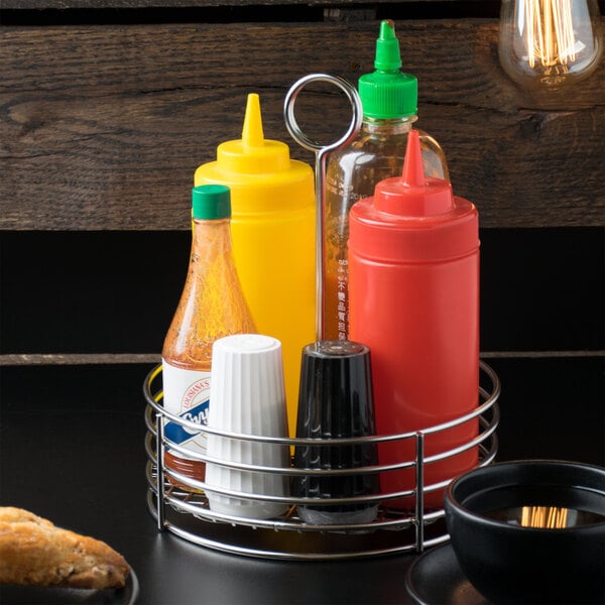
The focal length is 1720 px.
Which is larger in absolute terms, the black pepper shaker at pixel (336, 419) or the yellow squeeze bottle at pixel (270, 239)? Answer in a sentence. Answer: Out of the black pepper shaker at pixel (336, 419) and the yellow squeeze bottle at pixel (270, 239), the one that is bigger in person is the yellow squeeze bottle.
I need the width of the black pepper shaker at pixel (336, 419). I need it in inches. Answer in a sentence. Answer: The real width of the black pepper shaker at pixel (336, 419) is roughly 1.6 in.
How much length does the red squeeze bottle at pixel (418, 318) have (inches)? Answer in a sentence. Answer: From one end to the other, the red squeeze bottle at pixel (418, 318) is roughly 7.8 in.
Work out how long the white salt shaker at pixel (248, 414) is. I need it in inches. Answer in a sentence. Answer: In real life, the white salt shaker at pixel (248, 414) is about 3.8 in long.
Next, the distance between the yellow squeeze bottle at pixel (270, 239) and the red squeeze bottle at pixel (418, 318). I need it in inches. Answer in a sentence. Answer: distance from the yellow squeeze bottle at pixel (270, 239) to the red squeeze bottle at pixel (418, 318) is roughly 4.1 in
